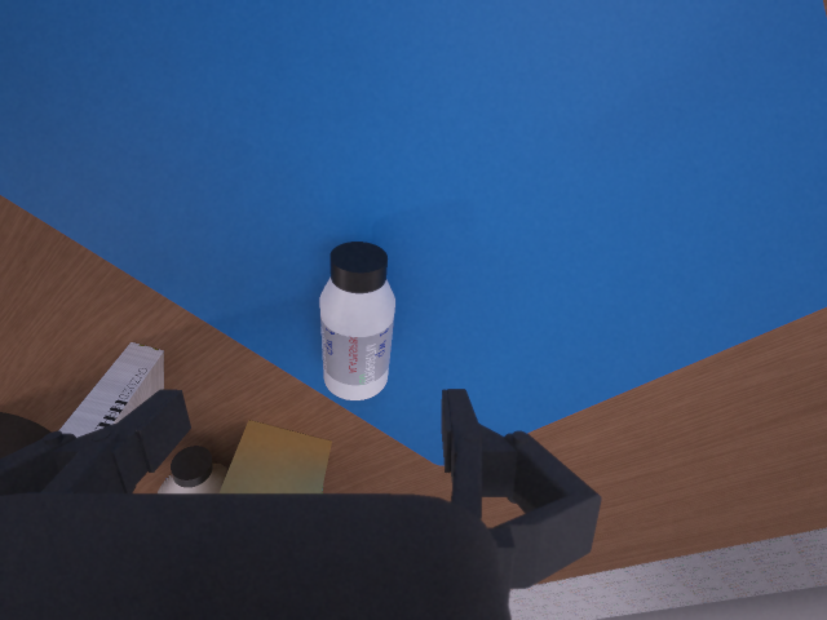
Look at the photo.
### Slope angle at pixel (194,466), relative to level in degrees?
About 90 degrees

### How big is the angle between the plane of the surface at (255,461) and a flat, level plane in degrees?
About 90 degrees

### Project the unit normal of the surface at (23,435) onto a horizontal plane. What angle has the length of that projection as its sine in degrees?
About 82 degrees

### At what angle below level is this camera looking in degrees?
About 50 degrees

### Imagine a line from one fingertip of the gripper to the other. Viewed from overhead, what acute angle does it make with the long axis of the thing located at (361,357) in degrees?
About 83 degrees

